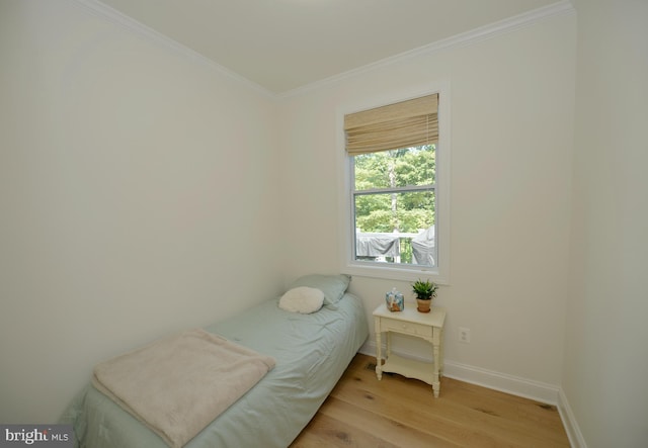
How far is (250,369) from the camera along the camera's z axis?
1315 millimetres

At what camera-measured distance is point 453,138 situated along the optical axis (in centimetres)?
196

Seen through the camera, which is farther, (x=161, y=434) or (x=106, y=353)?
(x=106, y=353)

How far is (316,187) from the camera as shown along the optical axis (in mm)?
2625

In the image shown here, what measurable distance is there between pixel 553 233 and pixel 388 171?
4.30 ft

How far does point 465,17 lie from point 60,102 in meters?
2.58

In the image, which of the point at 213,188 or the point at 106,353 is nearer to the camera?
the point at 106,353

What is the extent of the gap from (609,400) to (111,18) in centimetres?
339

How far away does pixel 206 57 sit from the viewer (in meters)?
2.06

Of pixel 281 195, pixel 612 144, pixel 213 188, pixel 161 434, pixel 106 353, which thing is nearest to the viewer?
pixel 161 434

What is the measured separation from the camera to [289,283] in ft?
9.53

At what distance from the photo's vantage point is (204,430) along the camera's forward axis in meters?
1.03

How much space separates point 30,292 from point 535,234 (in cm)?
306

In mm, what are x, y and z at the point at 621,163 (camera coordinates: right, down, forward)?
(1309, -268, 1072)

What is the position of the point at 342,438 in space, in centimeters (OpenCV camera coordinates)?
(11, 131, 149)

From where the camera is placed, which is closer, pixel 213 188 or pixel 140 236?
pixel 140 236

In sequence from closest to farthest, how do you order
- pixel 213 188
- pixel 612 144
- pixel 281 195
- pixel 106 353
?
pixel 612 144 → pixel 106 353 → pixel 213 188 → pixel 281 195

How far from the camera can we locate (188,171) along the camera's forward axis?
77.0 inches

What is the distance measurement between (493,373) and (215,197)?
8.82ft

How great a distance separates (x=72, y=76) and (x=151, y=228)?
962mm

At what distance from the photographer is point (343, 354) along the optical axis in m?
1.92

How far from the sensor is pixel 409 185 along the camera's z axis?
2270mm

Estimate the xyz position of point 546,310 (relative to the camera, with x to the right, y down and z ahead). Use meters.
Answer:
(1.57, 0.61, 1.71)
